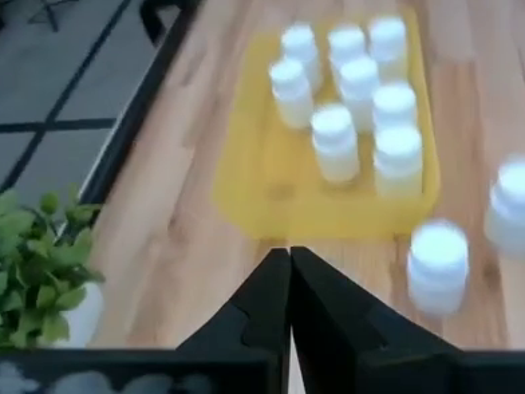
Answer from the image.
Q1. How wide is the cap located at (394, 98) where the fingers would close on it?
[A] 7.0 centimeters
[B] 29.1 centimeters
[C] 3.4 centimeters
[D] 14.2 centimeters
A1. [C] 3.4 centimeters

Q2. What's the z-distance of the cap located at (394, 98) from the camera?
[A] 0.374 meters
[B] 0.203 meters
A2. [A] 0.374 meters

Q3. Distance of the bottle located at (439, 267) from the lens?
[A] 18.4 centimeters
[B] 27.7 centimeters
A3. [B] 27.7 centimeters

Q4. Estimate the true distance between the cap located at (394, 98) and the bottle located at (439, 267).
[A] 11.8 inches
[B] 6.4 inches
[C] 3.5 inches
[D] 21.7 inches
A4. [B] 6.4 inches

